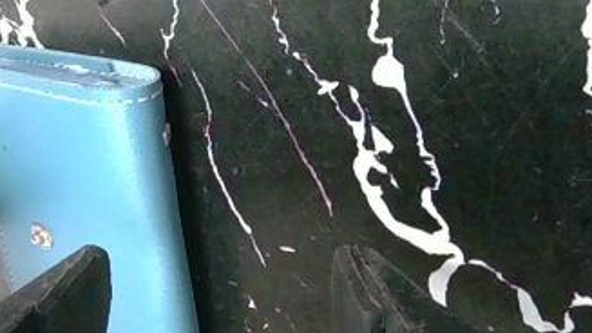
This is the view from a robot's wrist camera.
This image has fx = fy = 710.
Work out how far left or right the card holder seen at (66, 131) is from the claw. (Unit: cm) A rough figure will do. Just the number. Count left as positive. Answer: +4
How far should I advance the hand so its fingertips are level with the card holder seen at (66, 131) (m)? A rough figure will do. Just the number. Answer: 0.04
